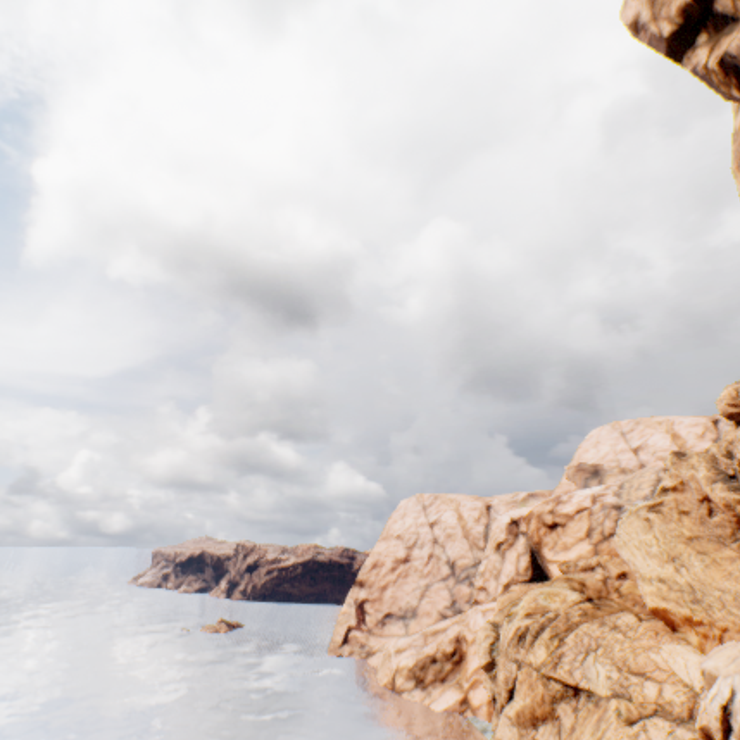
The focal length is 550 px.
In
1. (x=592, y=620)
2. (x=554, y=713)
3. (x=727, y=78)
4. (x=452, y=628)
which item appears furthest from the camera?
(x=452, y=628)

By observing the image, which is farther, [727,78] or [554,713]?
[554,713]

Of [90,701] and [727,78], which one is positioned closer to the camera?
[727,78]

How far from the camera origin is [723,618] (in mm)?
47773

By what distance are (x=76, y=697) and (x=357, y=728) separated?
1398 inches

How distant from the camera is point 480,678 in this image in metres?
70.9

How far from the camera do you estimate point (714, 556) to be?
5009 cm

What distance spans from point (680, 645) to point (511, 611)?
52.3ft

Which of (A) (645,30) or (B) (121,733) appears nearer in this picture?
(A) (645,30)

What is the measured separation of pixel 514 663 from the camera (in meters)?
59.0

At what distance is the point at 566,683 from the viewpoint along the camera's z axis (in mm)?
54471

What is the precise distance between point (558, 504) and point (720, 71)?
3100 inches

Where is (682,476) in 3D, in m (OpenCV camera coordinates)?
(26.41, 9.13, 52.07)

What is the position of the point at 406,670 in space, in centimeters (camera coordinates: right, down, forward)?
(399, 4011, 7668)

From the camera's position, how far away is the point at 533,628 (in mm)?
60115

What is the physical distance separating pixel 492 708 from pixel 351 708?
1655 cm

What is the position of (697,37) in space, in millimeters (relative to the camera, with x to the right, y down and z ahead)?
(4293, -4485, 7852)

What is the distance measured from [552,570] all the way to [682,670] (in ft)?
83.8

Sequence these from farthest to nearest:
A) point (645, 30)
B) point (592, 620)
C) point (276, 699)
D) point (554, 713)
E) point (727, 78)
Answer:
1. point (276, 699)
2. point (592, 620)
3. point (554, 713)
4. point (645, 30)
5. point (727, 78)

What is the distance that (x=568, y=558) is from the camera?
75.1m

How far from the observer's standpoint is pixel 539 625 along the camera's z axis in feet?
198

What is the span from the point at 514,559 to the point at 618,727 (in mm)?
36285

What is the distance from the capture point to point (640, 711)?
48604mm
